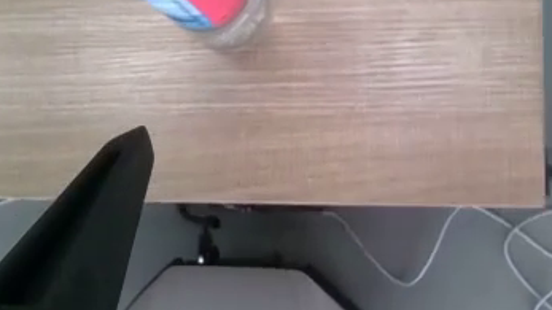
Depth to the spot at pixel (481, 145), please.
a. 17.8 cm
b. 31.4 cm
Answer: b. 31.4 cm
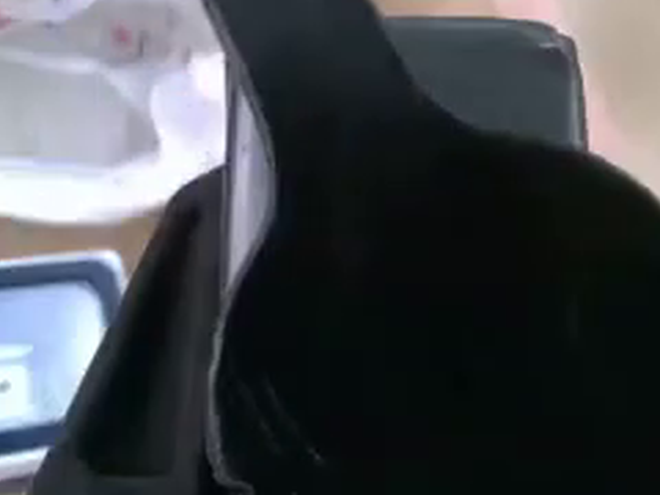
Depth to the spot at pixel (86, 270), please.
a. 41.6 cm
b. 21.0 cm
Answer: a. 41.6 cm
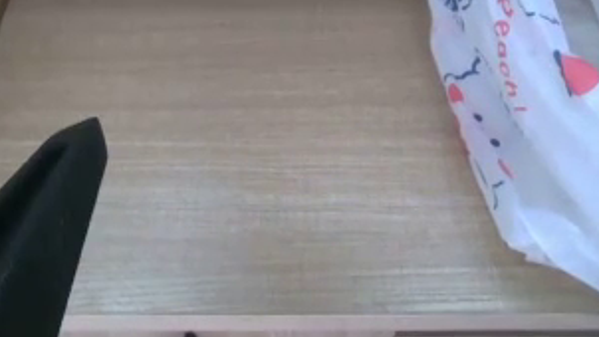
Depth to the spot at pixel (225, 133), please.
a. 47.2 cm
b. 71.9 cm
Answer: a. 47.2 cm
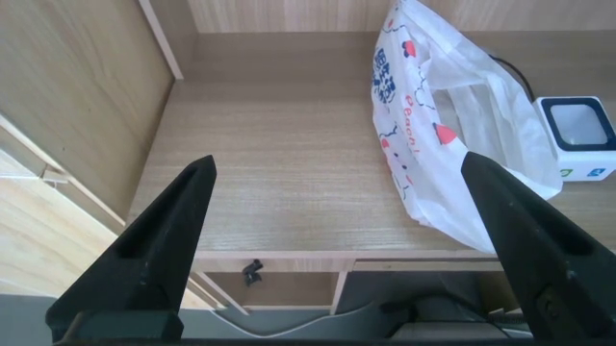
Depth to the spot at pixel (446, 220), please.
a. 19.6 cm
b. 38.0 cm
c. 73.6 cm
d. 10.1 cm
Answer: b. 38.0 cm
